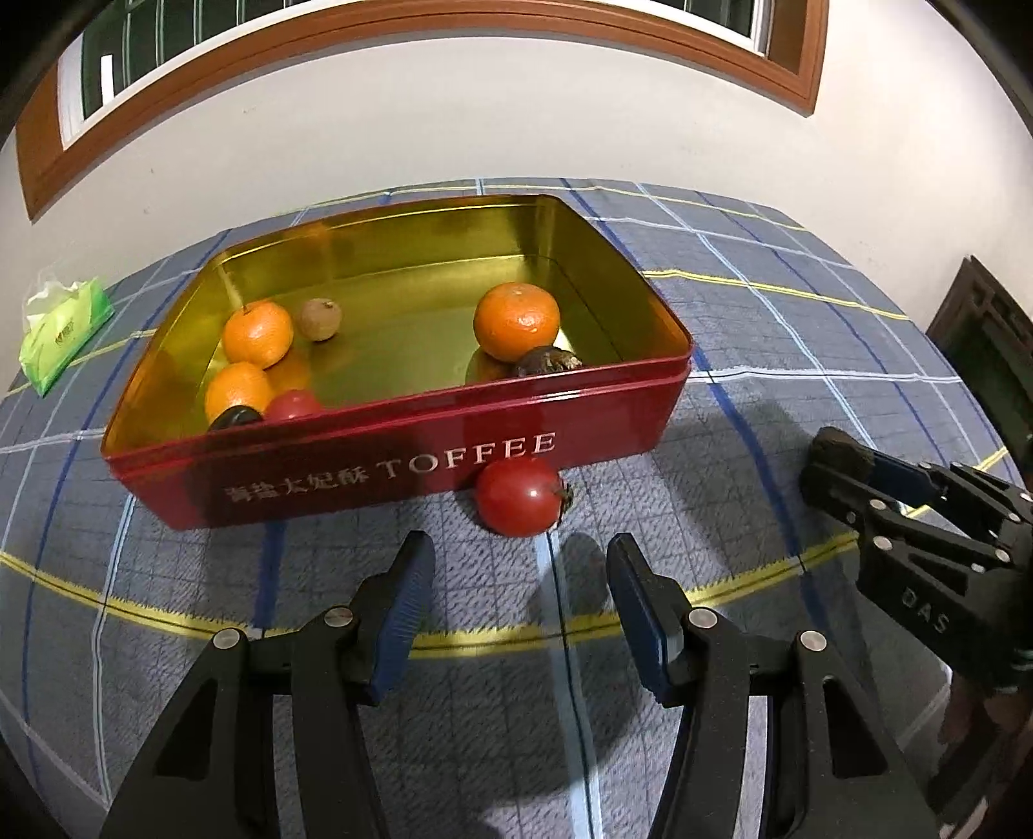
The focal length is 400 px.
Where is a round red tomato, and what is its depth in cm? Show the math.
Location: (521, 496)
Edges: (476, 505), (567, 488)
Apparent span = √((567 - 476)² + (505 - 488)²) = 93 px
Actual span ≈ 3.0 cm
Distance from the camera = focal length · actual span / apparent span = 400 · 3.0 / 93 = 12.9 cm
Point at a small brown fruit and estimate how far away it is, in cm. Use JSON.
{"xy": [321, 315], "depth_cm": 18.6}
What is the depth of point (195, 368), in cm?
17.2
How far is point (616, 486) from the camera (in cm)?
15.2
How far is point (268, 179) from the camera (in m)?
0.413
